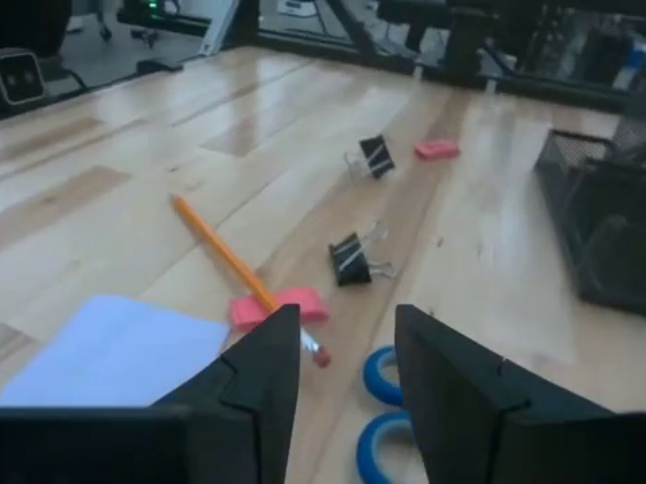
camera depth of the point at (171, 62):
60 cm
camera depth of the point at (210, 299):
23 cm
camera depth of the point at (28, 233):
26 cm
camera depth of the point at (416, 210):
34 cm
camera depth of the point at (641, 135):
35 cm
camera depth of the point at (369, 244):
29 cm
